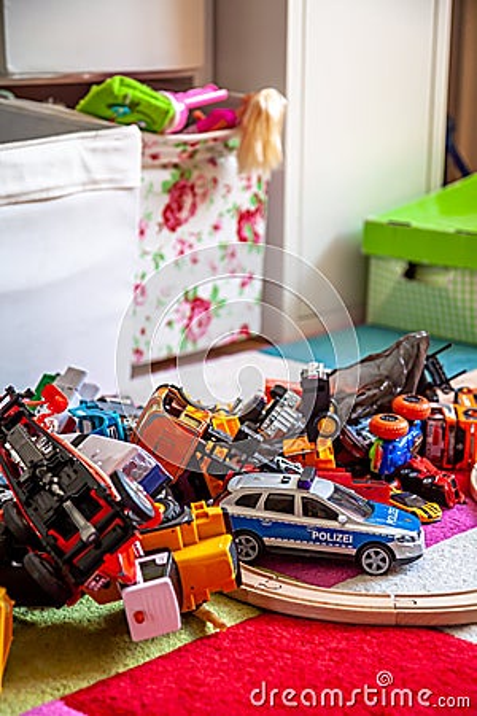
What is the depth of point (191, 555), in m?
1.24
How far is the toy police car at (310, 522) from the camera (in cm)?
136.6
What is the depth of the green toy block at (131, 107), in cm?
200.2
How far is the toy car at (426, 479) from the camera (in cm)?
157.3
